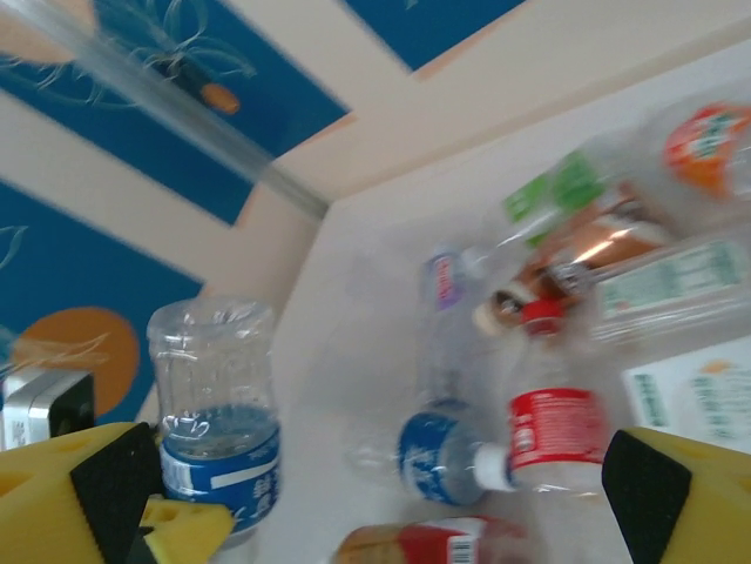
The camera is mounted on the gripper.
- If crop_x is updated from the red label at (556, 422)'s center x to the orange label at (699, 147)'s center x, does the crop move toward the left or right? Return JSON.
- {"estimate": "right"}
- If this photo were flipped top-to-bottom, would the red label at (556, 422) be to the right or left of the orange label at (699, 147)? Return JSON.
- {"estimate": "left"}
